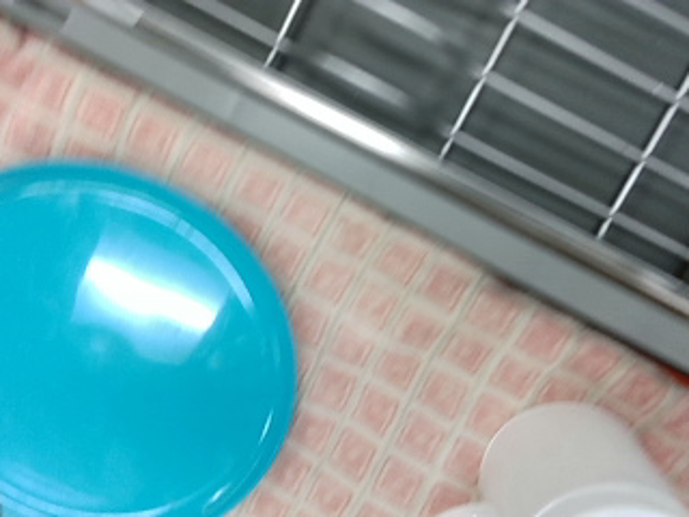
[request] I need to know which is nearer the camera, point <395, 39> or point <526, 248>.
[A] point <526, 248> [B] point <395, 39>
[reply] A
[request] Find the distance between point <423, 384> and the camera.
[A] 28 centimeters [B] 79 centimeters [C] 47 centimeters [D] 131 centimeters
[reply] A
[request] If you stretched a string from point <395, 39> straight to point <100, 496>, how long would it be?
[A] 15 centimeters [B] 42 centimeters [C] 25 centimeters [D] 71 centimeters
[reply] C
